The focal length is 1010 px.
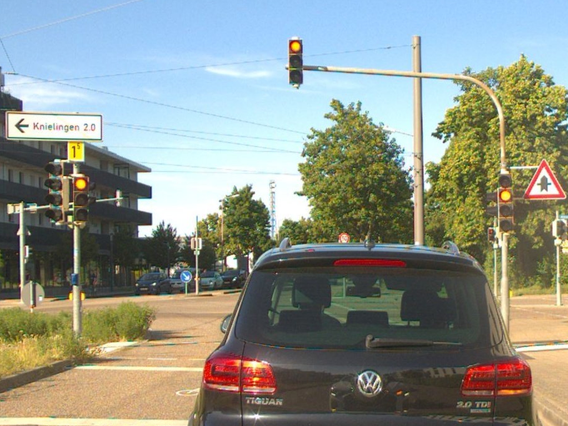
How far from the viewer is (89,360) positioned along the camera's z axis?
1676 cm

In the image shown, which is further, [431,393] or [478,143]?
[478,143]

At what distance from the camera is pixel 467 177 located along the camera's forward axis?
1913 inches

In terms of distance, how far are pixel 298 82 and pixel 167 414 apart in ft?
32.0

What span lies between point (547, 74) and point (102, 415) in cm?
4407

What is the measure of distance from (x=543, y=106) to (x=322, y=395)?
46.4m

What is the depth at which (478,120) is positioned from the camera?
5040 cm

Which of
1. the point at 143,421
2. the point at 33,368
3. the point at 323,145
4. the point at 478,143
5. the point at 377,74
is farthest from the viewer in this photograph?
the point at 323,145

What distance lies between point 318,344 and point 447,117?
46693mm

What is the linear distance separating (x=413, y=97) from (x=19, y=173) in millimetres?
40636

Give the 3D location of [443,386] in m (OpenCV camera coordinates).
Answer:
(0.73, 0.76, 4.58)

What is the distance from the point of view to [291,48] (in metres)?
19.6

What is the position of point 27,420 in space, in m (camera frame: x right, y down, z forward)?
(-2.57, 2.00, 10.41)

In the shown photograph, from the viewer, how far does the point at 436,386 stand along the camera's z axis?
4561 mm

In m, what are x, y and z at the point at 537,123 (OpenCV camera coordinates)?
(12.43, -4.23, 48.93)

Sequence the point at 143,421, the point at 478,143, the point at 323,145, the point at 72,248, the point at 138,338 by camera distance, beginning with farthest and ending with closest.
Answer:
the point at 72,248 > the point at 323,145 > the point at 478,143 > the point at 138,338 > the point at 143,421

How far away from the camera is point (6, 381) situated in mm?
13063

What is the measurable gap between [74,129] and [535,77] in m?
35.8

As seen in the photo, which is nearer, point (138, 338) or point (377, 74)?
point (377, 74)

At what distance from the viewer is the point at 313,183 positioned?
2754 inches

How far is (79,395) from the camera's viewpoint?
1252cm

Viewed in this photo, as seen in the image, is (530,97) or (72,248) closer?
(530,97)

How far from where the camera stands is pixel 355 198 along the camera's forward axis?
6742cm
